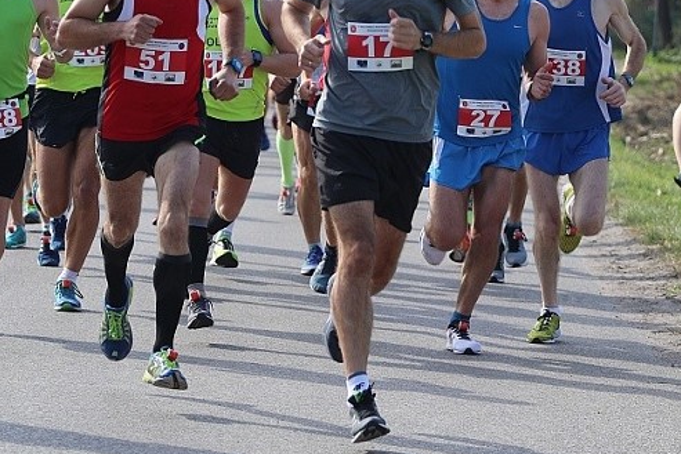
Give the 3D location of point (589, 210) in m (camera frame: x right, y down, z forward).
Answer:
(1.25, -0.08, 9.99)

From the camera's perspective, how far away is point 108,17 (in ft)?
26.8

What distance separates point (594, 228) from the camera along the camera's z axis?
995cm

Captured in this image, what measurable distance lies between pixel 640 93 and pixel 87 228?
2293 centimetres

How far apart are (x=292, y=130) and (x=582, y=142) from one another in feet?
11.2

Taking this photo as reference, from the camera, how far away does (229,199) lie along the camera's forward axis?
1105cm

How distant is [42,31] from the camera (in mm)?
9755

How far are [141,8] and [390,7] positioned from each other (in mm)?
1186

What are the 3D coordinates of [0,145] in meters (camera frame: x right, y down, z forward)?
(-1.64, -0.39, 9.54)

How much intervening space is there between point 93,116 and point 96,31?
8.62 feet

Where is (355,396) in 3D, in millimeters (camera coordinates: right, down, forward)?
(55, 619, 7243)

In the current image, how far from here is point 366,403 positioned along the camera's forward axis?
23.7ft

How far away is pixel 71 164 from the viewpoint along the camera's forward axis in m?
10.7

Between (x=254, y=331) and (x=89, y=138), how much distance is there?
1.44 metres

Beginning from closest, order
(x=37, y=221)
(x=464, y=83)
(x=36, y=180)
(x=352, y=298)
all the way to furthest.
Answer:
(x=352, y=298) → (x=464, y=83) → (x=36, y=180) → (x=37, y=221)

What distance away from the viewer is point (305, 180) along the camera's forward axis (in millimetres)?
11722

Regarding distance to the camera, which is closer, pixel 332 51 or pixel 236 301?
pixel 332 51

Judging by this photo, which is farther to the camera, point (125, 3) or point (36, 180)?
point (36, 180)

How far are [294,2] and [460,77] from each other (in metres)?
1.90

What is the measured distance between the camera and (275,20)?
1050cm

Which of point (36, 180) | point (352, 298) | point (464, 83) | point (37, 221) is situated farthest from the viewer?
point (37, 221)

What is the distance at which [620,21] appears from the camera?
33.7ft
